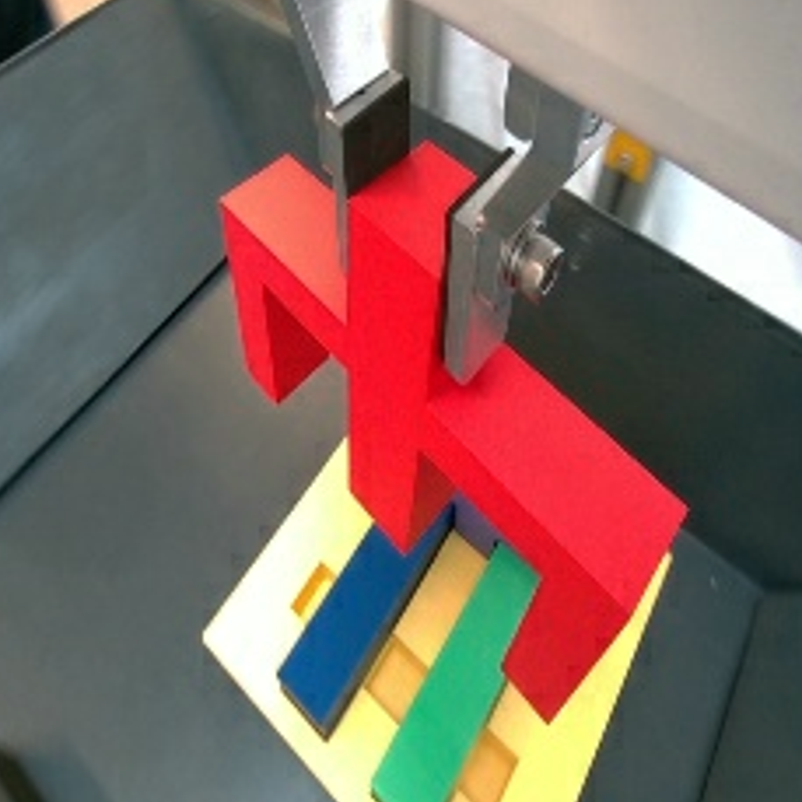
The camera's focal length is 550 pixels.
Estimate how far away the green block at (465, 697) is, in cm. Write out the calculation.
True size ≈ 3.6 cm
Edge pixels: (430, 680), (489, 710)
Apparent size = √((489 − 430)² + (710 − 680)²) = 66 px
Depth = focal length × true size / apparent size = 550 × 3.6 / 66 = 30.0 cm
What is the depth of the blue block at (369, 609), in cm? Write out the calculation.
True size ≈ 4.2 cm
Edge pixels: (335, 589), (395, 624)
Apparent size = √((395 − 335)² + (624 − 589)²) = 69 px
Depth = focal length × true size / apparent size = 550 × 4.2 / 69 = 33.5 cm
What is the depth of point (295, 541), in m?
0.387
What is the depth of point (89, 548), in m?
0.443
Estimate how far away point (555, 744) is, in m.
0.329
